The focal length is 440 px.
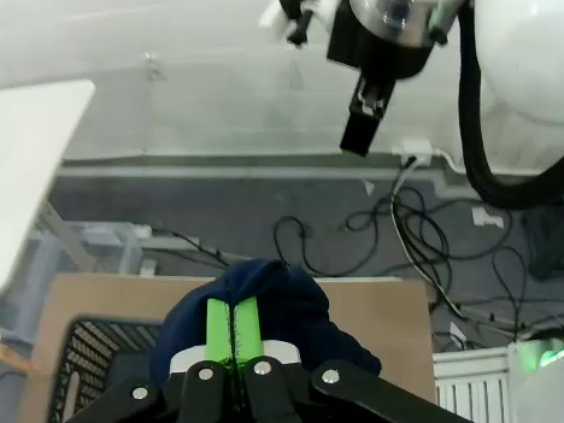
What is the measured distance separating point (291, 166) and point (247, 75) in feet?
1.59

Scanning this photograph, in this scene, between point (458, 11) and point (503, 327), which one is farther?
point (503, 327)

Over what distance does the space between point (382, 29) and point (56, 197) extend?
1.98m

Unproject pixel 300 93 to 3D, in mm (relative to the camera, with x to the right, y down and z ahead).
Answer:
(73, -438, 1582)

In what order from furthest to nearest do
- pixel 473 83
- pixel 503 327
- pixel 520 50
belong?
pixel 503 327 > pixel 473 83 > pixel 520 50

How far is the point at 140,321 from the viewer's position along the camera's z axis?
1.586ft

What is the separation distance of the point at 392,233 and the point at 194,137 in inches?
35.46

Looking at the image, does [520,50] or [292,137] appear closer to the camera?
[520,50]

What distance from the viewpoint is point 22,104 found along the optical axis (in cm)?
94.6

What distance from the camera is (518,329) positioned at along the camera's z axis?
139.5 cm

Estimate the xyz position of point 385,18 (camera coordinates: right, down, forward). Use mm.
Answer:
(80, -143, 299)

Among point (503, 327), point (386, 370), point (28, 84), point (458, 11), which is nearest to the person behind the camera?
point (458, 11)

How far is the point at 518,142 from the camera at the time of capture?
154.3 centimetres

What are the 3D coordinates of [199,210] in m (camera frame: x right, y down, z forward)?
(-0.345, -0.004, 1.804)

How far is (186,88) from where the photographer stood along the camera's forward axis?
157.7 cm

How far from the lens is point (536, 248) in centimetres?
151.4

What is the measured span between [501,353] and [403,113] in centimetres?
112.9

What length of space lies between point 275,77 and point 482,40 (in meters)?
1.38

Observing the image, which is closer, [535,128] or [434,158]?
[535,128]

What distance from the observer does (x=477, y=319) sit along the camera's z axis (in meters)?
1.44

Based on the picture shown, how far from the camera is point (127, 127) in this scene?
1.76 meters

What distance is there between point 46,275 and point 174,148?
0.77 meters

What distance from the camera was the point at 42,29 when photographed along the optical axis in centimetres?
133.0
